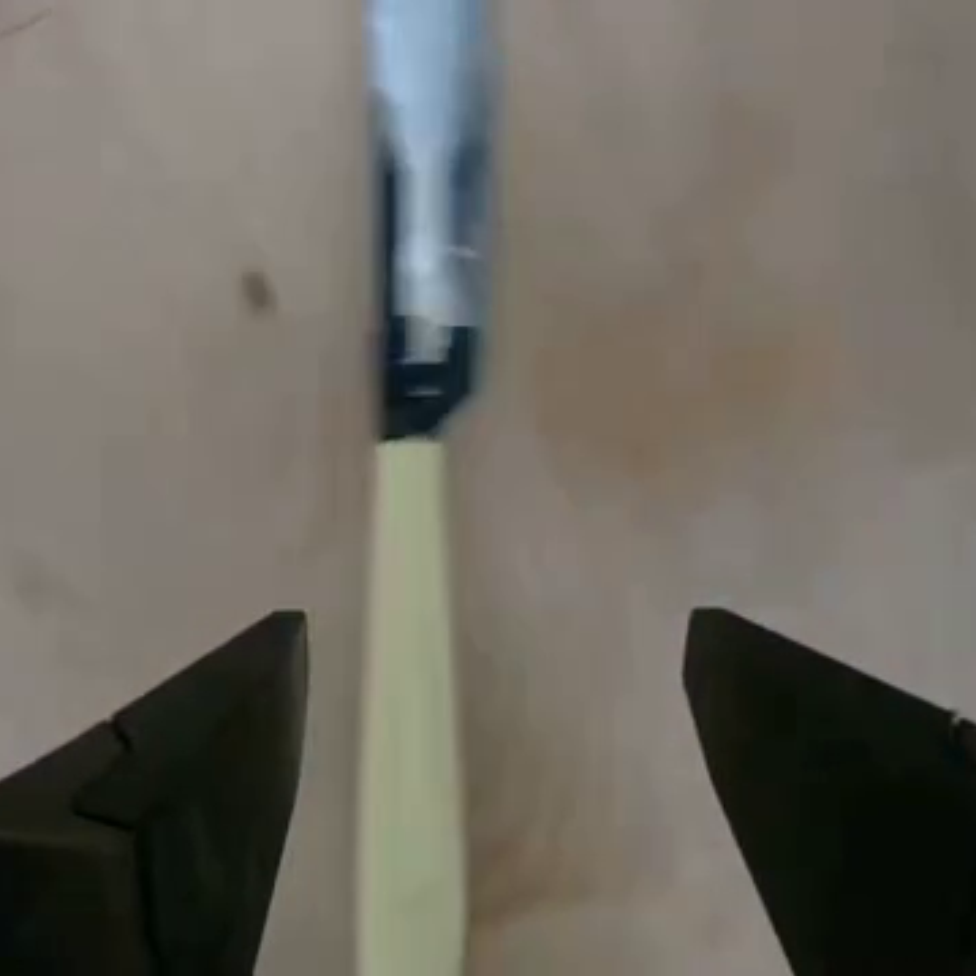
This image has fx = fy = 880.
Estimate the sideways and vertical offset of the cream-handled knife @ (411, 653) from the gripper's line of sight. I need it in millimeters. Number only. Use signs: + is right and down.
(-10, 23)
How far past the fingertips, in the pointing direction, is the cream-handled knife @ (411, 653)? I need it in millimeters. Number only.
37
